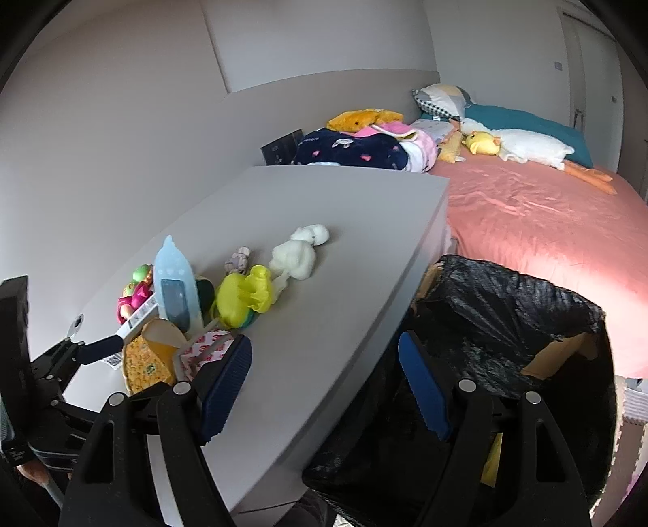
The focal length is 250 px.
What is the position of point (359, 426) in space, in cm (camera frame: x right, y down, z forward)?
(3.2, 14.9, 20.8)

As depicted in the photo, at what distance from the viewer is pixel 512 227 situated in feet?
2.068

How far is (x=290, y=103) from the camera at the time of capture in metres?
0.618

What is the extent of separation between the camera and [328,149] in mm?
569

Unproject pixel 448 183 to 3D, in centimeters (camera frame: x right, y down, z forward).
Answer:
(19.4, -14.2, 34.0)

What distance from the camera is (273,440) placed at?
0.466 ft

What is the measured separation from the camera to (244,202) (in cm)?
42.8

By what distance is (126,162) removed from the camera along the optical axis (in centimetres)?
33.7

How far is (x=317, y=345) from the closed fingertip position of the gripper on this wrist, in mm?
68

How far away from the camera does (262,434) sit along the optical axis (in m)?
0.146

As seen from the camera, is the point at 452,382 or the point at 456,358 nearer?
the point at 452,382

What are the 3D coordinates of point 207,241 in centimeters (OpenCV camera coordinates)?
(-18.5, -5.0, 35.6)

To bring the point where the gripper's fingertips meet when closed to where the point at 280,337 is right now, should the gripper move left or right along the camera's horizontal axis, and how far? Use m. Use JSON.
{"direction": "left", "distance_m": 0.040}

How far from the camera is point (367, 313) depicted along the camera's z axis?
0.205 metres

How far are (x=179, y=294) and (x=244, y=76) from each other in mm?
594

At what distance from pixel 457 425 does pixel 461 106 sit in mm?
1964

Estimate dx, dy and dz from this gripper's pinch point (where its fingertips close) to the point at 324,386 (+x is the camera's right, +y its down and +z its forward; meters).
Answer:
(-0.003, 0.045, 0.037)

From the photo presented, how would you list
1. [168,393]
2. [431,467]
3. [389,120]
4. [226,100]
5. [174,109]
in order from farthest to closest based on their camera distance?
[389,120]
[226,100]
[174,109]
[431,467]
[168,393]

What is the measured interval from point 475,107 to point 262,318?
6.477 feet

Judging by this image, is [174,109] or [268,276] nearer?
[268,276]

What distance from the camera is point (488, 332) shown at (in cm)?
35.1

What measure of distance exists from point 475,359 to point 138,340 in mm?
522

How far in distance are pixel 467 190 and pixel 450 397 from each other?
958 millimetres

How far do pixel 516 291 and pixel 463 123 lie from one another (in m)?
1.434

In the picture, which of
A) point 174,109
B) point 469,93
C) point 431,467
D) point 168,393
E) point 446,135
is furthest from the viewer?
point 469,93

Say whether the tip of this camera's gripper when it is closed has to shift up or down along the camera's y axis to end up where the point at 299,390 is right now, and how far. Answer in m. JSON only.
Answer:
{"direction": "down", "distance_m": 0.050}
